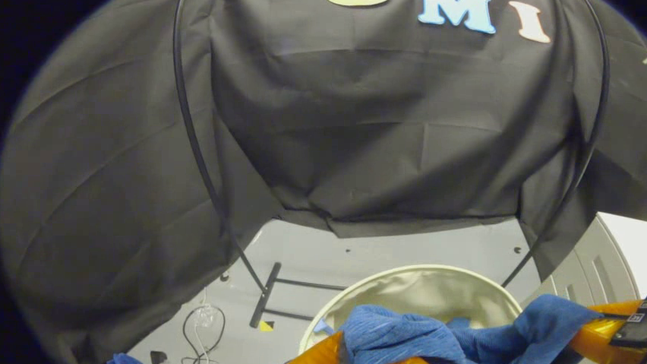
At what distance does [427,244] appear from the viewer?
3.483 ft

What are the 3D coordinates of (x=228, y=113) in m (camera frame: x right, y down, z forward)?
(-0.431, -0.351, 0.993)

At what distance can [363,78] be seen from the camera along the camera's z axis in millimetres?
840

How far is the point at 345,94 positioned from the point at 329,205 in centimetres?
61.2

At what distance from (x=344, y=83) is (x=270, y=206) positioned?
2.736ft

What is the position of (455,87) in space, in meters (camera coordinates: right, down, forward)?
(0.494, -0.438, 0.787)

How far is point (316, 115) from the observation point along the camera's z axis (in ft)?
3.120

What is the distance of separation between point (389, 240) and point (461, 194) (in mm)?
452

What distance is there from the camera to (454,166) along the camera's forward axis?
97.6cm

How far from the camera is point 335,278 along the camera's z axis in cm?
98.1

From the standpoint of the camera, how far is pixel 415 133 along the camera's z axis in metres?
0.930

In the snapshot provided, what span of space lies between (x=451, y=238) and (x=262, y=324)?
39.25 inches

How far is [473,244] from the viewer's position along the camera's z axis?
99.8cm

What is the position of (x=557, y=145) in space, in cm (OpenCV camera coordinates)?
(107.3, -24.5, 73.3)

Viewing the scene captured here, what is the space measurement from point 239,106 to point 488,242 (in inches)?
54.67

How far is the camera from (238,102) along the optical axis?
37.62 inches

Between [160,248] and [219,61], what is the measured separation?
2.939ft

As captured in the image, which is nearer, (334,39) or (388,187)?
(334,39)

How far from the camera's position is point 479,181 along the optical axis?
39.56 inches

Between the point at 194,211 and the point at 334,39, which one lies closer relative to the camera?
the point at 334,39
